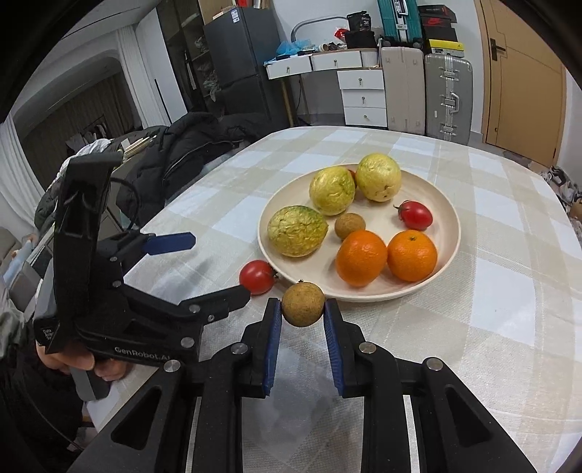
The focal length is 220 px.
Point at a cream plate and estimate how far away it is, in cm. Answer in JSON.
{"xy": [316, 268], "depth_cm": 20.9}
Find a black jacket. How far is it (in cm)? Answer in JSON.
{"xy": [176, 156], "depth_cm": 63.2}
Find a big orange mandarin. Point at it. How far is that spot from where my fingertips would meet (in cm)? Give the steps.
Where the fingertips would meet: at (303, 313), depth ≈ 12.9 cm
Big orange mandarin: at (360, 260), depth ≈ 16.2 cm
Forward = object depth − fingertip depth = 16.2 − 12.9 = 3.3 cm
Right of the fingertips ≈ 4.3 cm
Down from the fingertips ≈ -3.0 cm
Total distance = √(forward² + right² + down²) = √(3.3² + 4.3² + (-3.0)²) = 6.2 cm
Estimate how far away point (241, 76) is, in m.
1.867
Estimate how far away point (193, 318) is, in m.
0.121
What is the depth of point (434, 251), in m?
0.158
